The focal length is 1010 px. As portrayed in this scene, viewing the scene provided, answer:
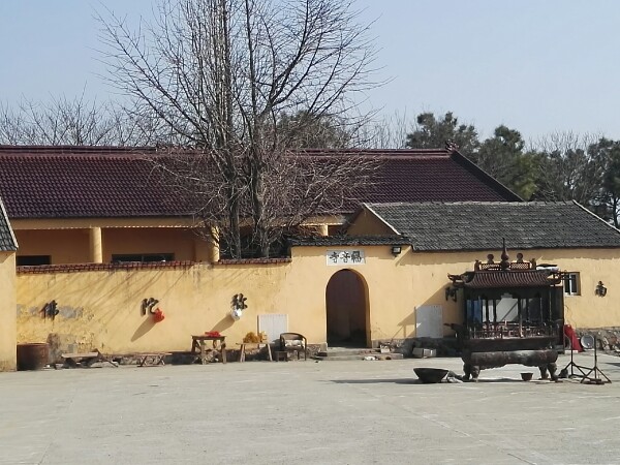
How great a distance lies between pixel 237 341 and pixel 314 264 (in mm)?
2664

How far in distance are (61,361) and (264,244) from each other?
6061 millimetres

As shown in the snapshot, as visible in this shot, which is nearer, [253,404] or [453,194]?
[253,404]

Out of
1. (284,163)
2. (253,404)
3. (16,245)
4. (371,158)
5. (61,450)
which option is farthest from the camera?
(371,158)

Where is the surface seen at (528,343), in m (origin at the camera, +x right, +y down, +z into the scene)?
(3.98, 2.02, 18.38)

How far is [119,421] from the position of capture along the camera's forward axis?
13641mm

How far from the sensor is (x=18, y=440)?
12.3 metres

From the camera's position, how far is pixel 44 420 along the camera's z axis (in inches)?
549

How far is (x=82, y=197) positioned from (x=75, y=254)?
5.46ft

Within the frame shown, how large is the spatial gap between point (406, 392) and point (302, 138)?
39.0 ft

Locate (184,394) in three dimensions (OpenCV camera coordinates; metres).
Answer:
(-2.07, 2.66, 16.62)

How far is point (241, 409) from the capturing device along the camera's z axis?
1455cm

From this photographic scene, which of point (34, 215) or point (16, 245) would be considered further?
point (34, 215)

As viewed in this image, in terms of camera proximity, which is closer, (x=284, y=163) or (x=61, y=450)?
(x=61, y=450)

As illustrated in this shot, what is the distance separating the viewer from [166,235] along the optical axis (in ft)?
97.2

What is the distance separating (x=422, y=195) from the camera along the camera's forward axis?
1275 inches

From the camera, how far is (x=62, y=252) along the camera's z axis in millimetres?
28750

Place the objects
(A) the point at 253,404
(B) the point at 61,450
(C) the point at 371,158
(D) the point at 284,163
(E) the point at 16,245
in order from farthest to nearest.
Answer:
(C) the point at 371,158 → (D) the point at 284,163 → (E) the point at 16,245 → (A) the point at 253,404 → (B) the point at 61,450

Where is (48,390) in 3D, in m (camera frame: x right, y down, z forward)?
(-4.58, 2.75, 17.66)

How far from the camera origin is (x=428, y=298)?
25031mm

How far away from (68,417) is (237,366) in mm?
8216

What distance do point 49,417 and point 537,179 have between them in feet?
120

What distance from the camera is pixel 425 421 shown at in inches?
517
